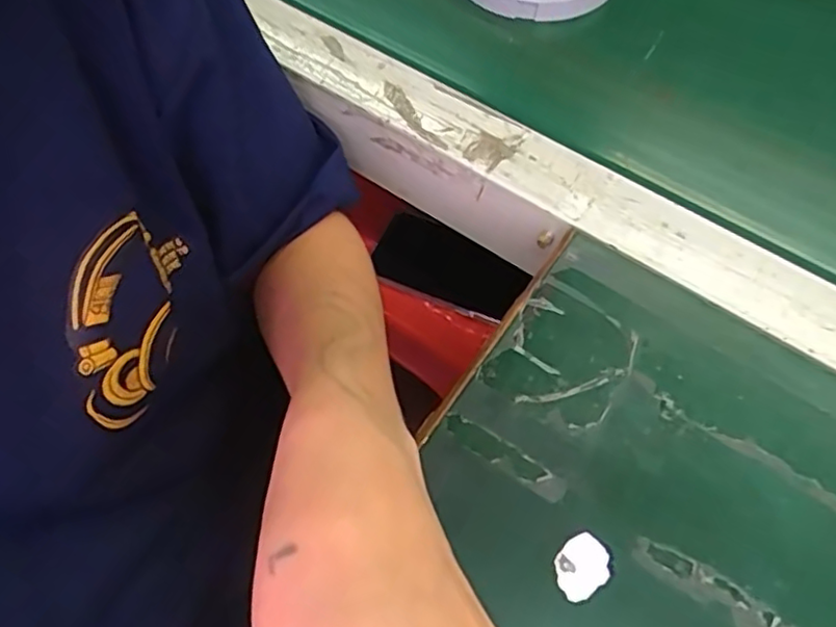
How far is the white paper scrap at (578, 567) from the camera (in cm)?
22.9
